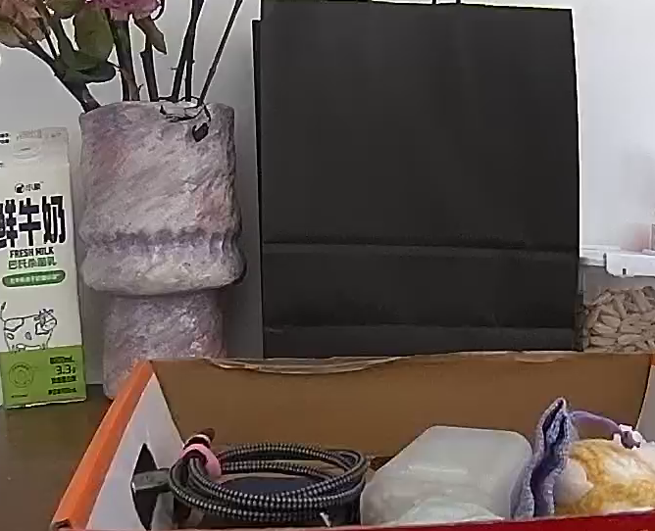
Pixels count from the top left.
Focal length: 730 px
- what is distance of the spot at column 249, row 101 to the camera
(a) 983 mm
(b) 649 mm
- b
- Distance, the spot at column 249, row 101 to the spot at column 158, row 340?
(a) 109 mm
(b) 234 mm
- b
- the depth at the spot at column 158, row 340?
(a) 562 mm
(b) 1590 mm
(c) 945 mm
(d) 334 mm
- a
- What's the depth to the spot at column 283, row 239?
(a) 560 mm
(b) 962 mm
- a
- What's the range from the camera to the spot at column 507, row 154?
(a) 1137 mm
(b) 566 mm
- b
